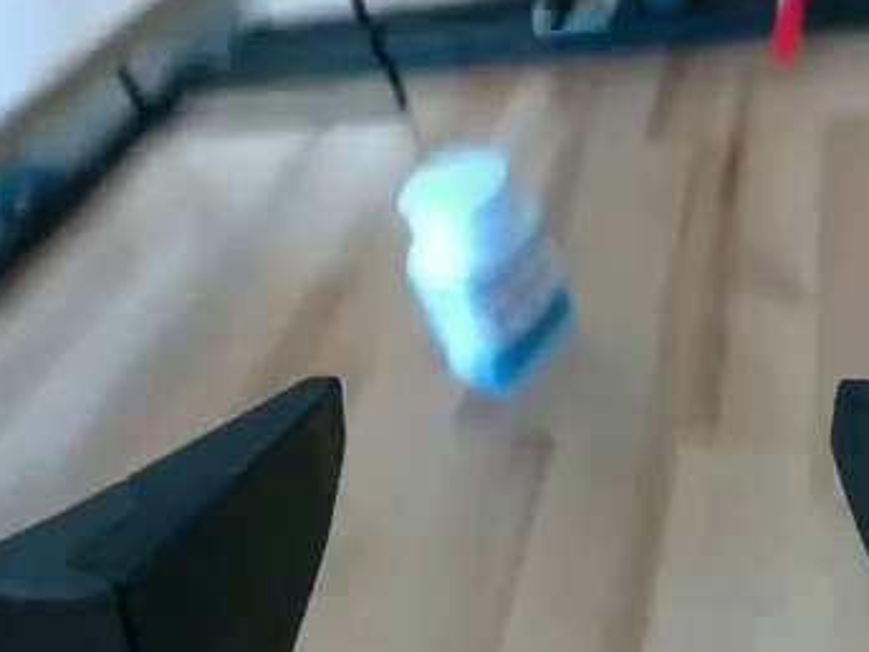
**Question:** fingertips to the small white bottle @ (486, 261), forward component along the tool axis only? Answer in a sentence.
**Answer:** Along the tool axis, the small white bottle @ (486, 261) sits beyond the tool tip by 170 millimeters.

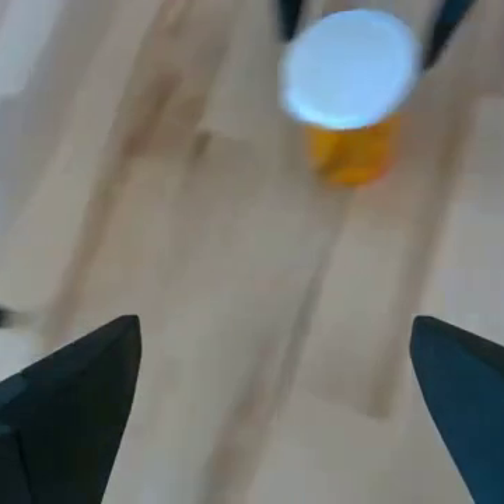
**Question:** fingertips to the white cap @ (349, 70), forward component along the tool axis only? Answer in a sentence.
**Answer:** Along the tool axis, the white cap @ (349, 70) sits beyond the tool tip by 75 millimeters.

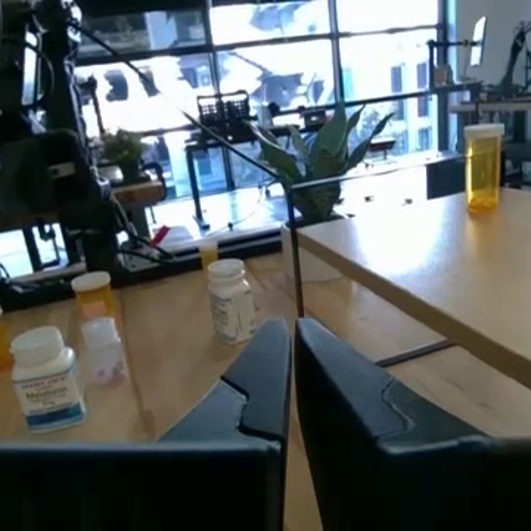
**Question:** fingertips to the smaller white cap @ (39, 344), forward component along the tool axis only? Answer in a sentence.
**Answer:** Along the tool axis, the smaller white cap @ (39, 344) sits beyond the tool tip by 253 millimeters.

